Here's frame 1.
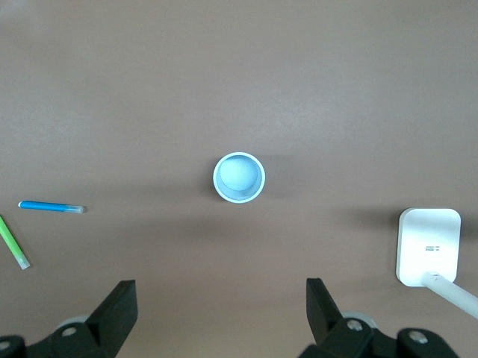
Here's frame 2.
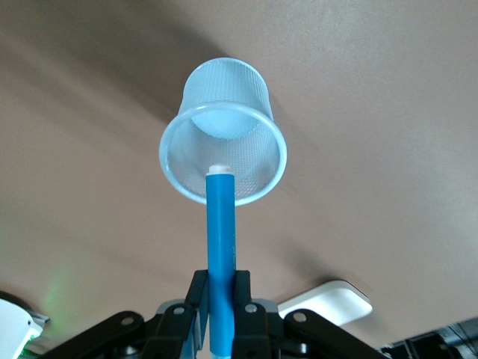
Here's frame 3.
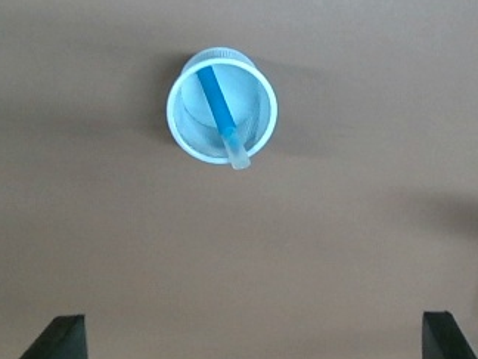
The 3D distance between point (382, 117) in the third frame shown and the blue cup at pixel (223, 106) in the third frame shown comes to 17.6 cm.
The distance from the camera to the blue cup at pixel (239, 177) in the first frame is 59.1 cm.
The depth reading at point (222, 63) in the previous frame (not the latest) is 23.7 cm.
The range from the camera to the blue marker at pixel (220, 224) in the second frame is 14.6 cm.
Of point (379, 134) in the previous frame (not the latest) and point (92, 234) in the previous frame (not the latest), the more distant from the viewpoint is point (92, 234) in the previous frame (not the latest).
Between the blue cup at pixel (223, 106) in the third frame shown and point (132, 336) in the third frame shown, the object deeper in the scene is point (132, 336) in the third frame shown.
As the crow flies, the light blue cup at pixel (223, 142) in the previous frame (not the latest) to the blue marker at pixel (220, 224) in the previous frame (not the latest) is 15.3 cm.
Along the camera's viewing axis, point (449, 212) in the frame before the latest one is 37.2 cm out.
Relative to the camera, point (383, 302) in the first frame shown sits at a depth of 62.6 cm.
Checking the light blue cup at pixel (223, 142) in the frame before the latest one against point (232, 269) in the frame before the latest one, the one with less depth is point (232, 269) in the frame before the latest one.
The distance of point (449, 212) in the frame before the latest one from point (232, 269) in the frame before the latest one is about 35.5 cm.
